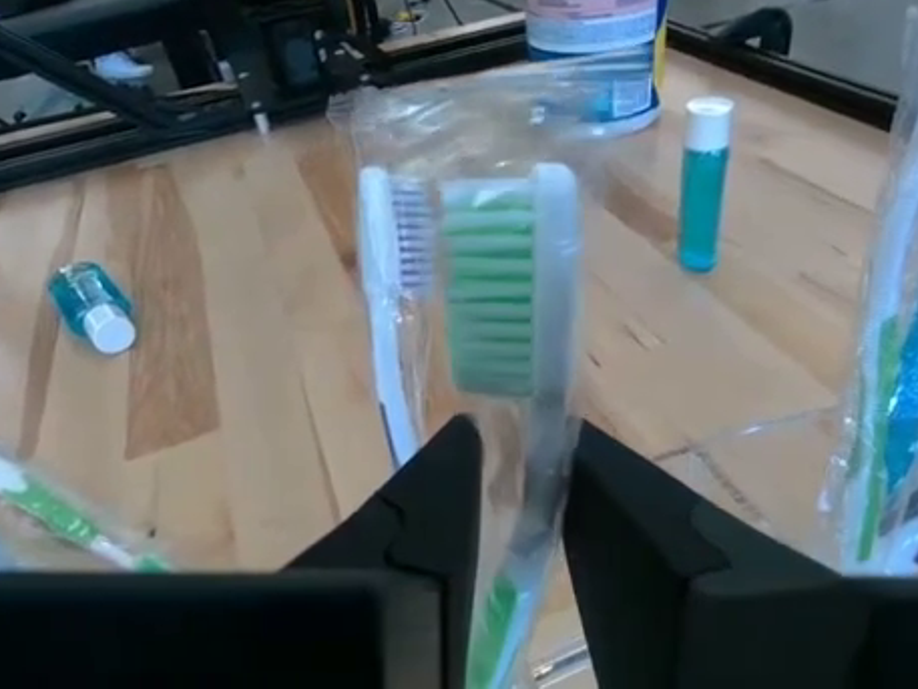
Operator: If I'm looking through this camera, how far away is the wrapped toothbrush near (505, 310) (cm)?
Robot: 8.8 cm
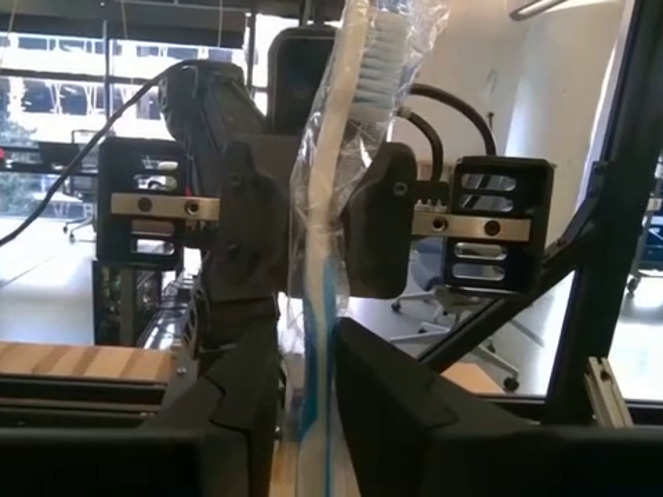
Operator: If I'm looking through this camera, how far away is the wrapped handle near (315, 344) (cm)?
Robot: 10.5 cm
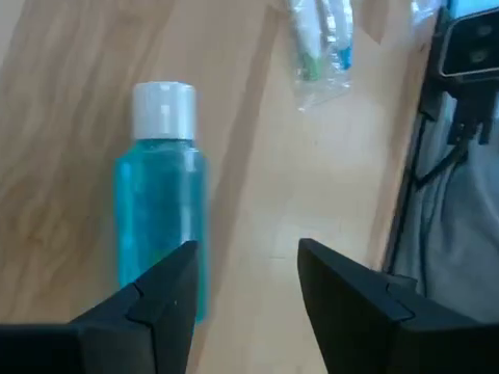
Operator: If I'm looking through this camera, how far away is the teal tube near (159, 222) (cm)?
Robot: 11.6 cm
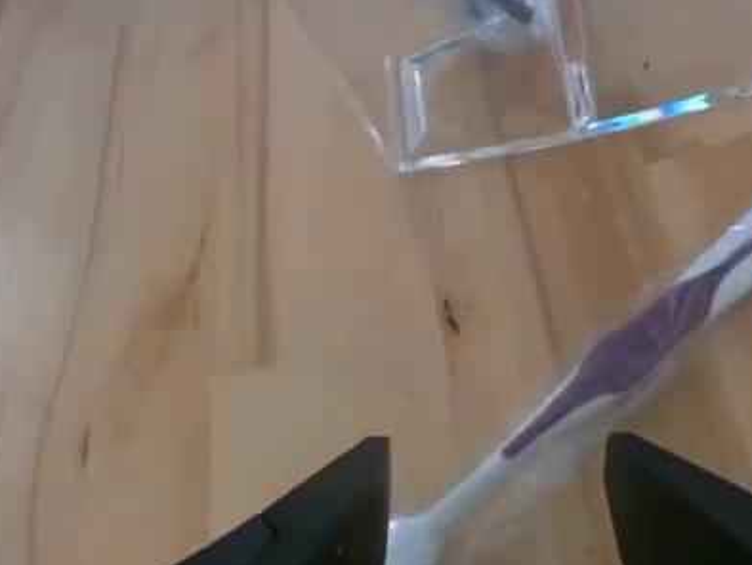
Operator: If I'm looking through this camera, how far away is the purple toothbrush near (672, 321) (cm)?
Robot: 14.3 cm
